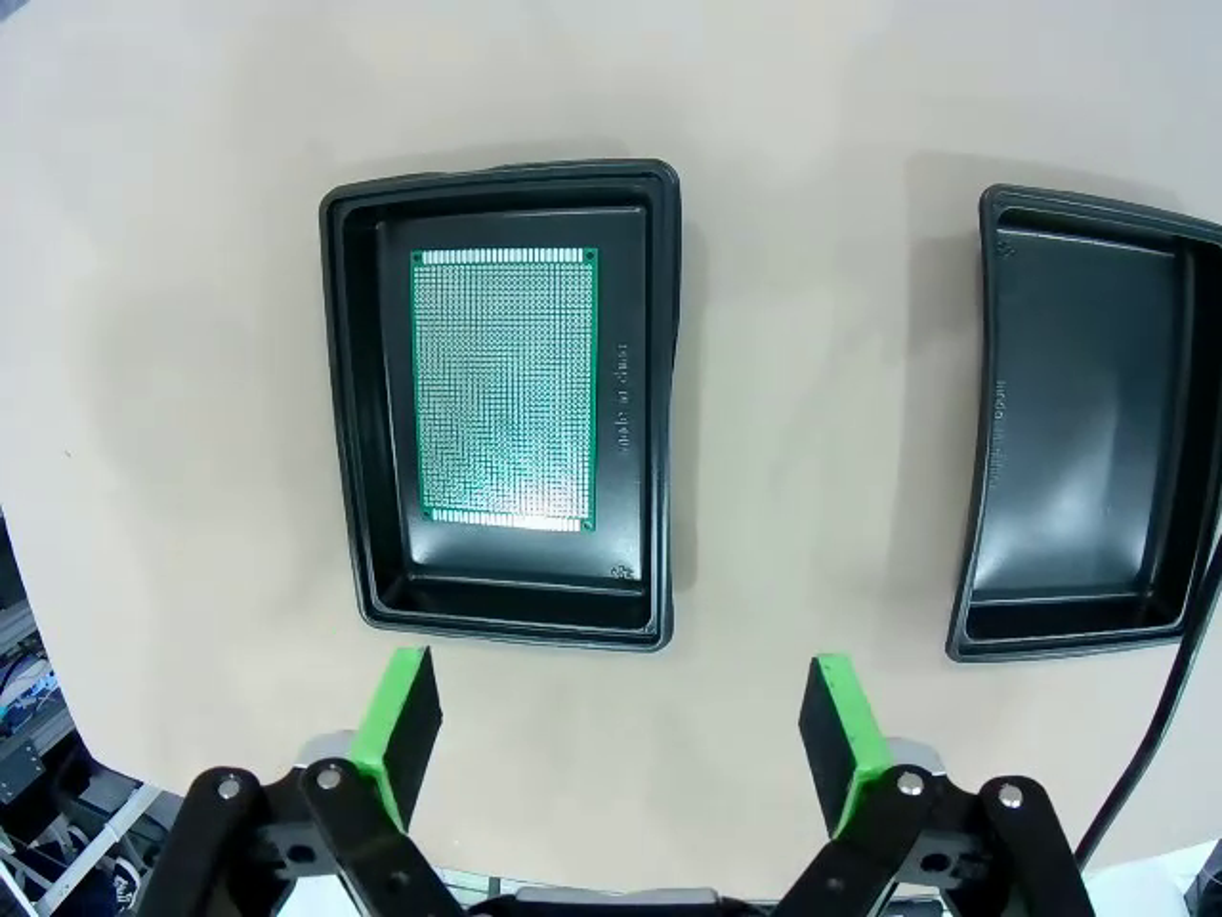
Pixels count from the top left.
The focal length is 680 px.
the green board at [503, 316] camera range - 27 centimetres
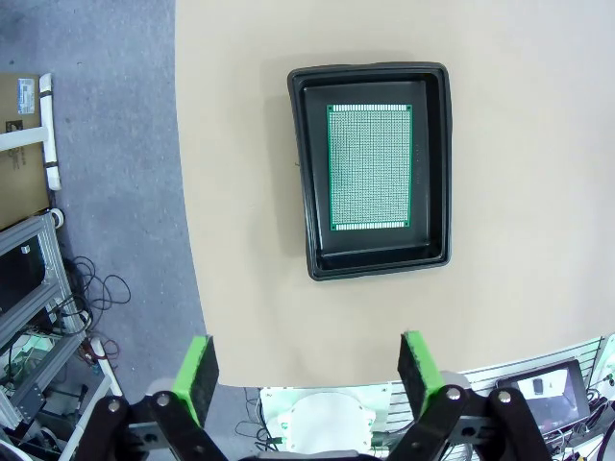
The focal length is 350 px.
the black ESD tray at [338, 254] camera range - 34 centimetres
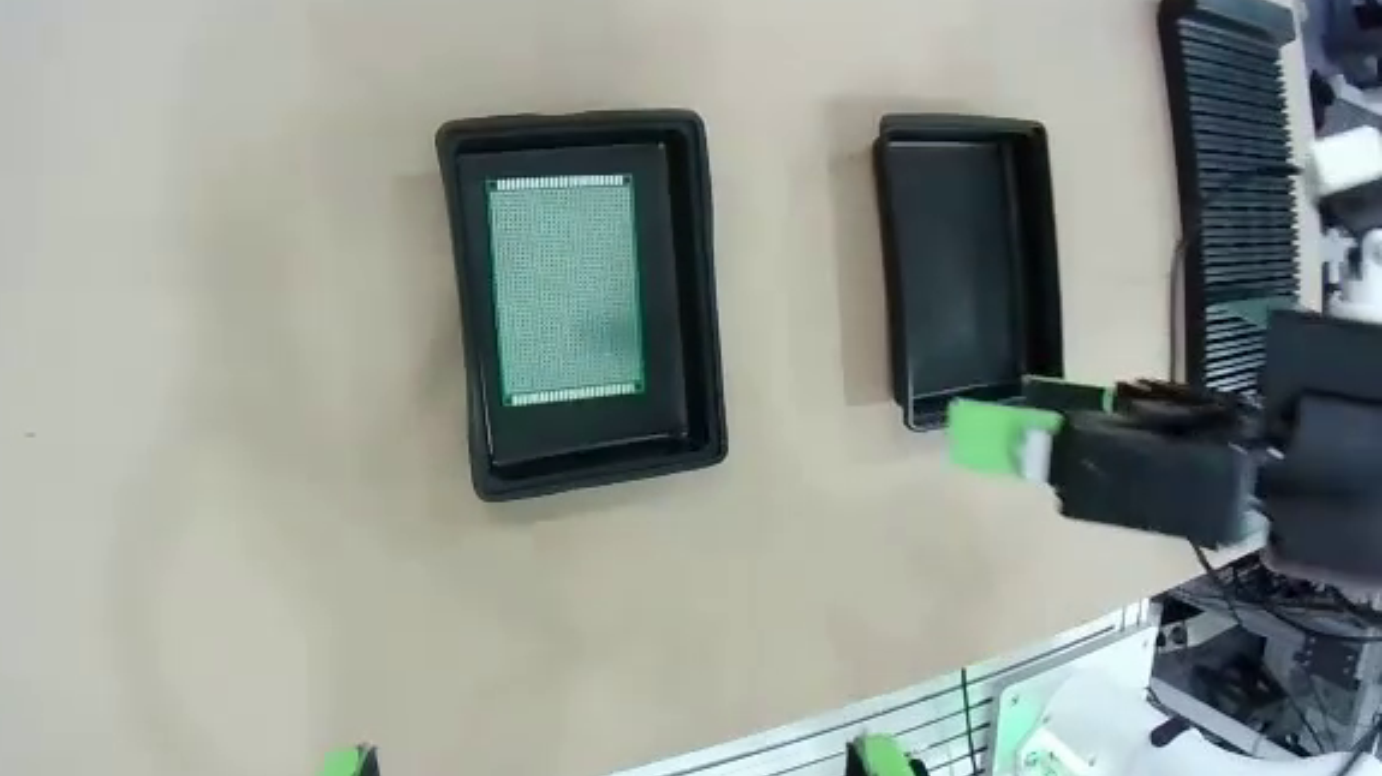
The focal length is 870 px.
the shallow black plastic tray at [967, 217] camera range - 51 centimetres
